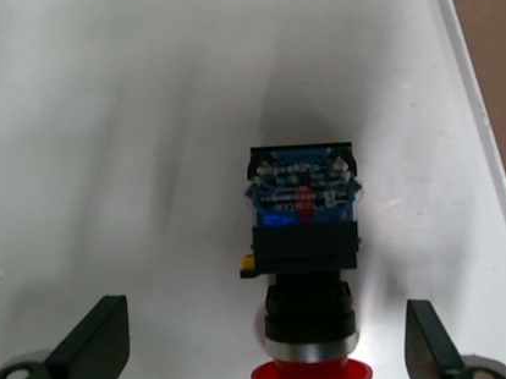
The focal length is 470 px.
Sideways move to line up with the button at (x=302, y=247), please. Right by 11 mm.
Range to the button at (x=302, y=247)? Approximately 147 mm.
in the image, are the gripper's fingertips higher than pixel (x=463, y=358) Yes.
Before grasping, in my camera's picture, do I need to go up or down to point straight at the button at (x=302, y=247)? Up.
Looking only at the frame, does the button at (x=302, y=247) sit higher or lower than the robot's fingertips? Higher.
